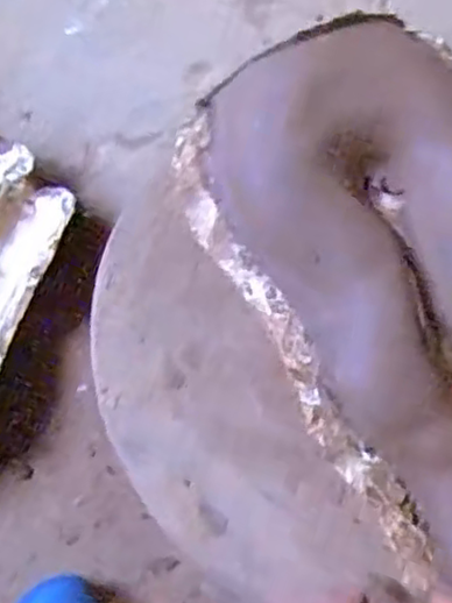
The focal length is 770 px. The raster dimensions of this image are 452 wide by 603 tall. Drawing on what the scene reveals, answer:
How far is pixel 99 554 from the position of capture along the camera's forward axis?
2.532ft

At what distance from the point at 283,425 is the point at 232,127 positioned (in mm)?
200

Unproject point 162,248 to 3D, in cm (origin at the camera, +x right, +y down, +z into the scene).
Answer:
(-4.6, -3.8, 55.1)

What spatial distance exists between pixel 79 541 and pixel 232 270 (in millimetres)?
416

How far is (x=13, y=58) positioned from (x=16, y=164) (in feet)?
0.686

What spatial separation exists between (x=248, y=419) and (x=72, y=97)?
0.556 m

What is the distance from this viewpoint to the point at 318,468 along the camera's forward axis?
508 mm

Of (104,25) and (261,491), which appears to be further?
(104,25)

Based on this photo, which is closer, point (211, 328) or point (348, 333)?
point (348, 333)

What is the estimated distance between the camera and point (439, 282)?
1.671 feet

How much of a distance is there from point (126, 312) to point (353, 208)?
17.1cm

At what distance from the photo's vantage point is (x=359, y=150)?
0.493 metres

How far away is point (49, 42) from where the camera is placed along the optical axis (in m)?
0.960

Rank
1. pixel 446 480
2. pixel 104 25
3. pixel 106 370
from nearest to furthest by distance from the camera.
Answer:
pixel 446 480 → pixel 106 370 → pixel 104 25

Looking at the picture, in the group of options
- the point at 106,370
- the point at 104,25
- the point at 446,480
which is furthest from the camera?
the point at 104,25

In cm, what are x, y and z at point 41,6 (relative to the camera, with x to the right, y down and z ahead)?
(-23.6, -37.6, 98.1)

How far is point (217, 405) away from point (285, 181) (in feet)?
0.517

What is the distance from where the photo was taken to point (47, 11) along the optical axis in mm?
979

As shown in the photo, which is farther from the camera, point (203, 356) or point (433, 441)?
point (203, 356)

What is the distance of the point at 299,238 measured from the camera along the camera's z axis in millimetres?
477

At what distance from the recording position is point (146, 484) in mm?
490

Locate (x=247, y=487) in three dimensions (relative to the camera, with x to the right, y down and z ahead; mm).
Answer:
(14, 121, 498)

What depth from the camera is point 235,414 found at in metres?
0.522
